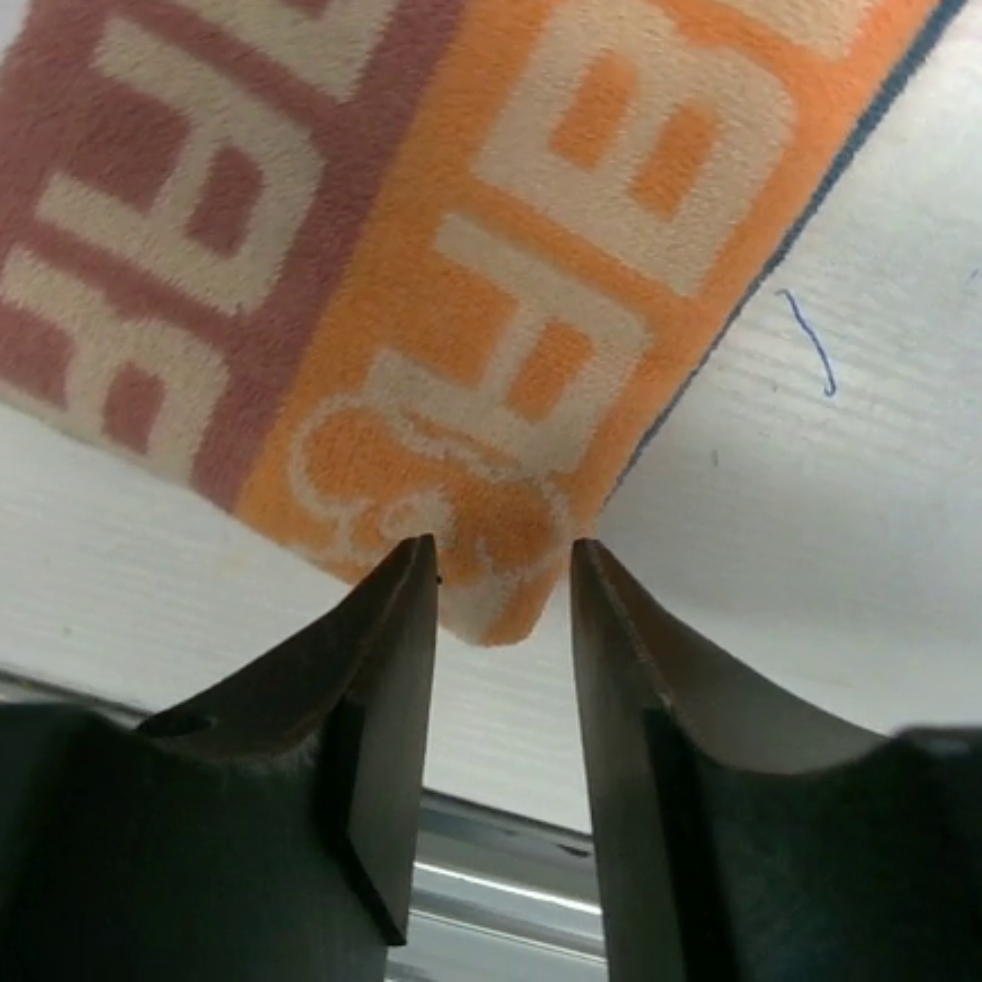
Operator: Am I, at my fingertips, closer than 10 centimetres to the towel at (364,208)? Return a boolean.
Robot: true
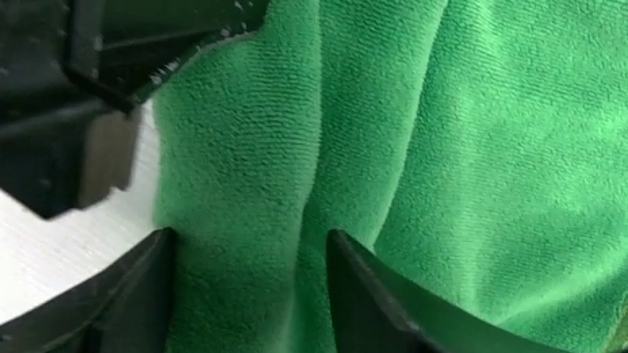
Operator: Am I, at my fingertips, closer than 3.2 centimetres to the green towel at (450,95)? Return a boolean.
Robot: false
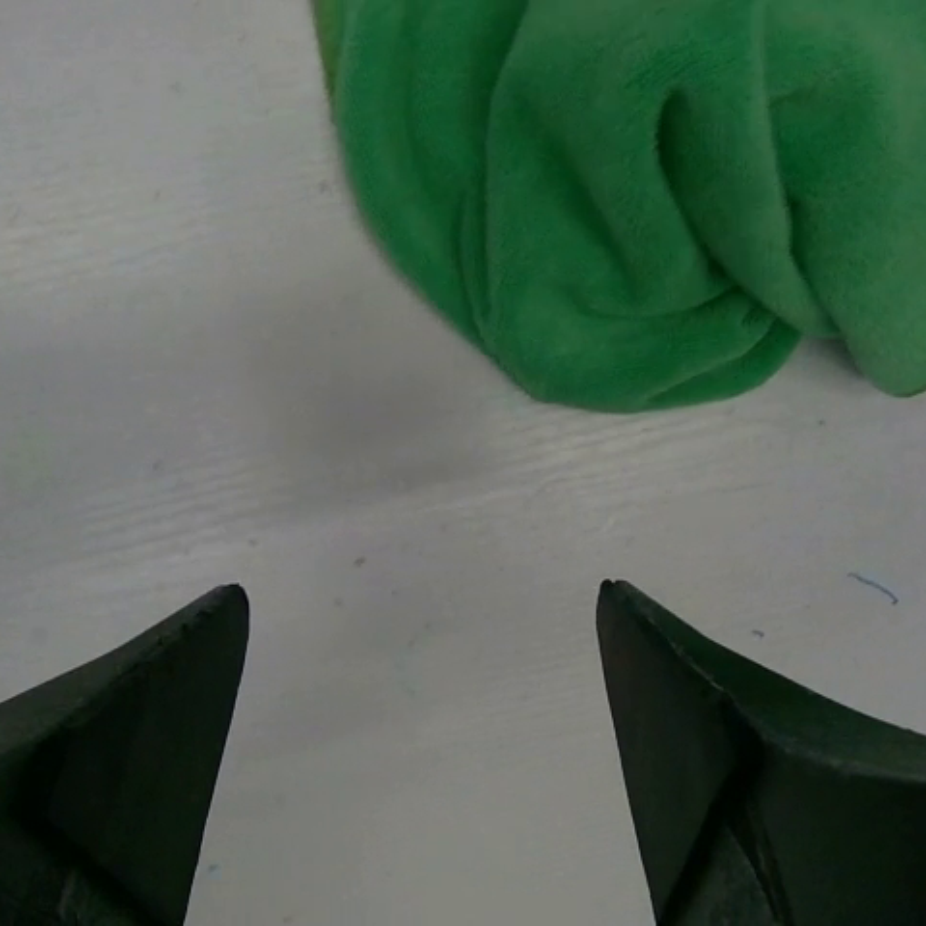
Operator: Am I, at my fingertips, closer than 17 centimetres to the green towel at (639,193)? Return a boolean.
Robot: true
